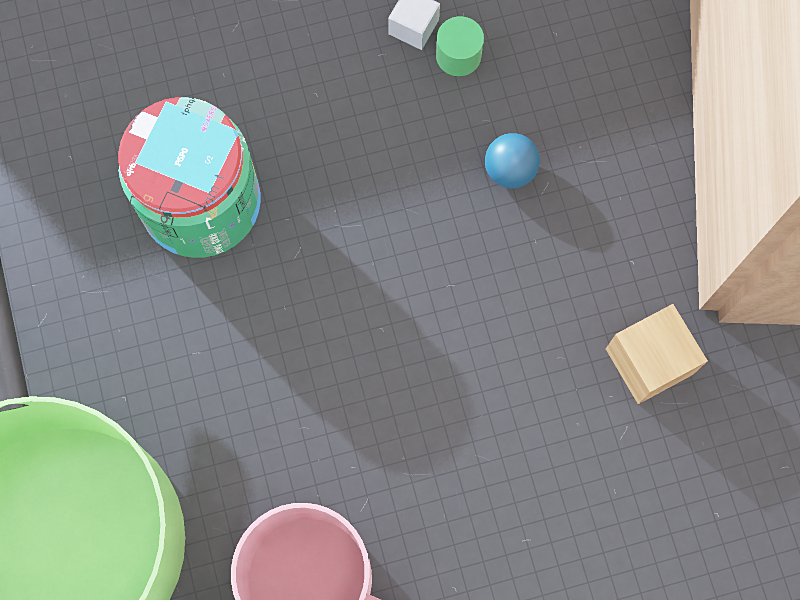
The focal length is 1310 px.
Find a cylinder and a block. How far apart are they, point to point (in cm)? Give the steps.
Cylinder: at (459, 46), depth ≈ 96.5 cm
Block: at (655, 353), depth ≈ 88.9 cm
Gap across the image ≈ 25.8 cm
Depth gap = 96.5 − 88.9 = 7.6 cm
Straight-line distance = √(gap across the image² + depth gap²) = √(25.8² + 7.6²) = 26.9 cm
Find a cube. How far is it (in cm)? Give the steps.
Location: (414, 21)
Opposite edges: (394, 8), (433, 28)
Apparent size = √((433 − 394)² + (28 − 8)²) = 44 px
True size ≈ 3.3 cm
Distance = focal length × true size / apparent size = 1310 × 3.3 / 44 = 98.2 cm
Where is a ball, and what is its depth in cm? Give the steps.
Location: (512, 160)
Opposite edges: (485, 160), (539, 160)
Apparent size = 539 − 485 = 54 px
True size ≈ 3.9 cm
Distance = focal length × true size / apparent size = 1310 × 3.9 / 54 = 94.6 cm
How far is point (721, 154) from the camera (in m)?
0.887
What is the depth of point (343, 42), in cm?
99.8
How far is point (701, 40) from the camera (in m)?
0.959
